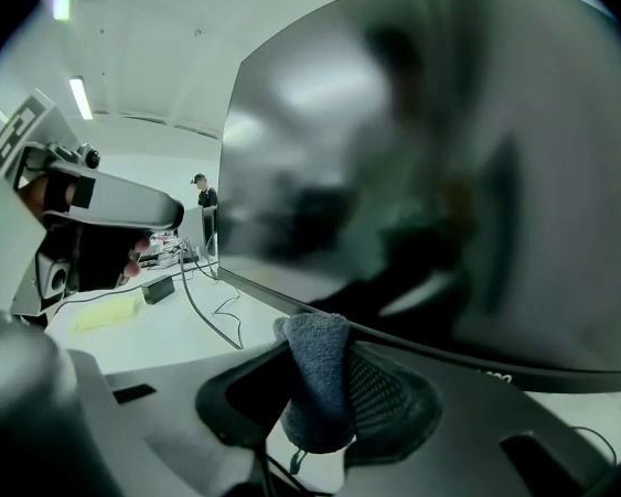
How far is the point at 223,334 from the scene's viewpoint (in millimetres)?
255

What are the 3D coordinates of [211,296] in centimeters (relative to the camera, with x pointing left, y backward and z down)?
(26.9, -40.5, 12.7)

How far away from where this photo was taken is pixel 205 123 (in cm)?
337.7

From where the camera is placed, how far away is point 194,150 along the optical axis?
360.8 centimetres

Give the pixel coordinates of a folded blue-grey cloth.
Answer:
(316,384)

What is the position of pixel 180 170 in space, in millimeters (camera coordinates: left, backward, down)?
(3249, -3418, -1969)

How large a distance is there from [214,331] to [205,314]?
0.073 metres

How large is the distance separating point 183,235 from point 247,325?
1.138 meters

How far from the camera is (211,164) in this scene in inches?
157.70

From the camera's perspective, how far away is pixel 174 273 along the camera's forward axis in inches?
21.74

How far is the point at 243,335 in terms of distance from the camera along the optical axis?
272mm

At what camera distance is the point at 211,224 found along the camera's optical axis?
732 mm

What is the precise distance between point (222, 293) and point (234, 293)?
0.121 ft

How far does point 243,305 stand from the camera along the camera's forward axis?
37.1 centimetres
